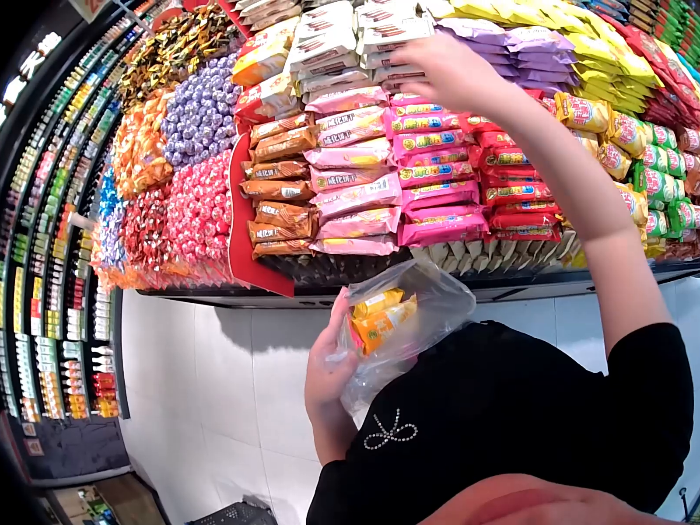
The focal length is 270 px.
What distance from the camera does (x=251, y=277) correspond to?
1.582 feet

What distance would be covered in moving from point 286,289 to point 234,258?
7.75 inches

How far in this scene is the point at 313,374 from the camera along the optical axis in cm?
29.9

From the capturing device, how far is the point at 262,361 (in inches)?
62.12

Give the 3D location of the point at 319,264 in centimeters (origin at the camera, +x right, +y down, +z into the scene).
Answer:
(-5.5, 0.3, 48.4)

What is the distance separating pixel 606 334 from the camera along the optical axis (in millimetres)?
170

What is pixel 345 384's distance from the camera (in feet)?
0.963

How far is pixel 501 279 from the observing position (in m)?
0.628

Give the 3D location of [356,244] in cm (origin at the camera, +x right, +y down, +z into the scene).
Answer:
(1.0, -2.7, 40.7)

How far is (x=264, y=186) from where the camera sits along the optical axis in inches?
16.46

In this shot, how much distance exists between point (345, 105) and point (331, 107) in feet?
0.076

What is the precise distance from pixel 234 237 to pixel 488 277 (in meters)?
0.588

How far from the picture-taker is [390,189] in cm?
36.8

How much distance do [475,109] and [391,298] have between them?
0.399m

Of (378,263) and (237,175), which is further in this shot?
(378,263)

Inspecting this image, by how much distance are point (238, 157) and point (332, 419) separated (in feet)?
1.451

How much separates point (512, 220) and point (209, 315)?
6.721ft

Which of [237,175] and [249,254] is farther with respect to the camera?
[249,254]

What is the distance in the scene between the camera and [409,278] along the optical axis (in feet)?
2.568

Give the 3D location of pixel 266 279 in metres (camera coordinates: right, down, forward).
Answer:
(-0.169, 0.033, 0.524)
